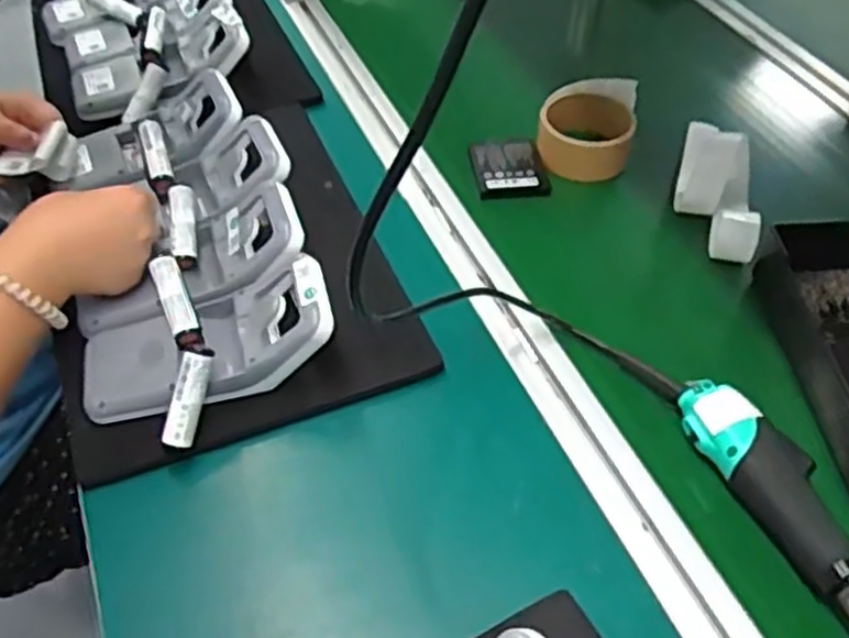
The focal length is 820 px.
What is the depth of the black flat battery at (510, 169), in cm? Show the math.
Edge pixels: (472, 170), (545, 170)
Real size ~ 6.5 cm
Size in the image = 545 - 472 = 73 px
Distance from the camera = focal length * real size / size in the image = 820 * 6.5 / 73 = 73.0 cm
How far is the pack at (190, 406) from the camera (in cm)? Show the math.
Edge pixels: (199, 352), (175, 448)
Real size ~ 6.2 cm
Size in the image = sqrt((199 - 175)**2 + (448 - 352)**2) = 99 px
Distance from the camera = focal length * real size / size in the image = 820 * 6.2 / 99 = 51.4 cm
